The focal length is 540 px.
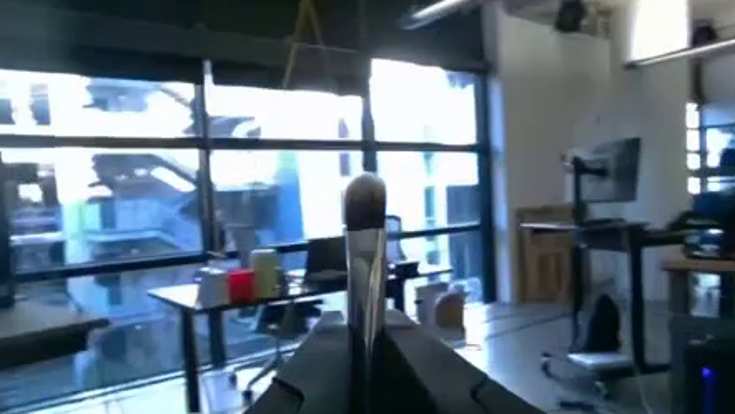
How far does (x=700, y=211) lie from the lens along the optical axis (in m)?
3.069

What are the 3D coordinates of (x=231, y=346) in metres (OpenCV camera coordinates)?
(-0.955, 0.979, 3.669)

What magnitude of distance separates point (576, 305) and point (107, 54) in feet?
11.529

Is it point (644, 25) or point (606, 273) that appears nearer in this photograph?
point (606, 273)

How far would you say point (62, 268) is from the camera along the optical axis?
3.158 meters

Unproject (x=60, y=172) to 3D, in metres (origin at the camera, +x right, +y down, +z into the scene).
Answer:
(-1.891, -0.219, 3.168)

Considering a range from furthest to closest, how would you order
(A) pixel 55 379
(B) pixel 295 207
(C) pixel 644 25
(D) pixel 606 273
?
(C) pixel 644 25 > (B) pixel 295 207 > (D) pixel 606 273 > (A) pixel 55 379

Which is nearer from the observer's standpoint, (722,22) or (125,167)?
(125,167)

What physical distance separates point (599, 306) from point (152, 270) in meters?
2.874

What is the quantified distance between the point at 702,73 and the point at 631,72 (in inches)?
20.53

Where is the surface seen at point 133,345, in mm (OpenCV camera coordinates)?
(-1538, 905, 3371)

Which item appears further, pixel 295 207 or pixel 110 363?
pixel 295 207

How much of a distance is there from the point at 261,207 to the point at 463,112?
2197mm

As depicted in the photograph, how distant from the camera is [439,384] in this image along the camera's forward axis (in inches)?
2.88

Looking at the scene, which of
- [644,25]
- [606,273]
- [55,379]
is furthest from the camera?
[644,25]

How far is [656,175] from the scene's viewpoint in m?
4.819

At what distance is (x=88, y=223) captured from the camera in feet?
10.708

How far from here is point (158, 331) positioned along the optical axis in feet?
11.369

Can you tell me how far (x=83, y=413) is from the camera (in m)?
2.883

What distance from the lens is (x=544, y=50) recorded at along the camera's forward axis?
5140mm

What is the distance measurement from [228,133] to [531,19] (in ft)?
9.884

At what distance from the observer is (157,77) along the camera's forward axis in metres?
3.504

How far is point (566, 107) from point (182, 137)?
347.8cm
